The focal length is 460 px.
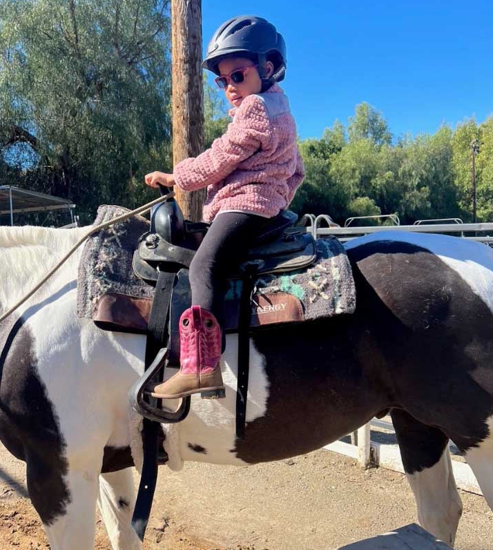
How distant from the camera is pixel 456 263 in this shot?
75.1 inches

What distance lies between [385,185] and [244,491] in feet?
141

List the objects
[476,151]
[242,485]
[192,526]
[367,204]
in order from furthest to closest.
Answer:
[476,151] → [367,204] → [242,485] → [192,526]

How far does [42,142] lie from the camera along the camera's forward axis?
15516mm

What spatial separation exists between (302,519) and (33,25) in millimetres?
16814

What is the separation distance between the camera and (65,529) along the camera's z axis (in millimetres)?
1866

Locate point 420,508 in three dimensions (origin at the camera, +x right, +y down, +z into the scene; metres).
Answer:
(0.92, 1.23, 2.45)

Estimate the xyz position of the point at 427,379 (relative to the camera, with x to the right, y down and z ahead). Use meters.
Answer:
(0.71, 0.41, 1.82)

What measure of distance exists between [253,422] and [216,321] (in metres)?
0.47

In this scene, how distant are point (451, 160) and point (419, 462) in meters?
50.8

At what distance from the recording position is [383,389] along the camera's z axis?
193cm

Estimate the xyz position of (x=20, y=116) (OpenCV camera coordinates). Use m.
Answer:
(-7.44, -5.20, 15.04)

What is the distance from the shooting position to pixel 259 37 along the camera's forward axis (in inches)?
80.0

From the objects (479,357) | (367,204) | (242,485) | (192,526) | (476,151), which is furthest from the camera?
(476,151)

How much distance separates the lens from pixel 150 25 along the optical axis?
16168 mm

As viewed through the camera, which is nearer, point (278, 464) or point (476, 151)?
point (278, 464)

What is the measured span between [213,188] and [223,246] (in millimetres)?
388

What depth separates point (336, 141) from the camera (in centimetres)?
4937

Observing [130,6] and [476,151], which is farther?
[476,151]

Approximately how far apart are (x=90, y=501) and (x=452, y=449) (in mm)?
3650

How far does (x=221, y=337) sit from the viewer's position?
178cm

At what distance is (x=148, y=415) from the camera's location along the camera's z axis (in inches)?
69.4

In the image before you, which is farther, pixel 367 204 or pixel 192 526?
pixel 367 204
